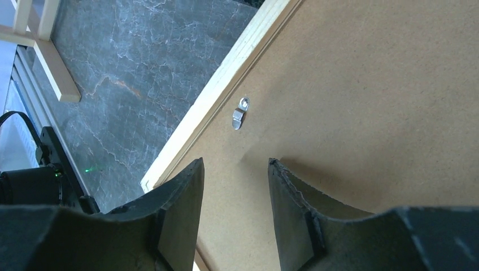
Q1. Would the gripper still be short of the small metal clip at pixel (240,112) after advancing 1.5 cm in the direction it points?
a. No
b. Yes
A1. b

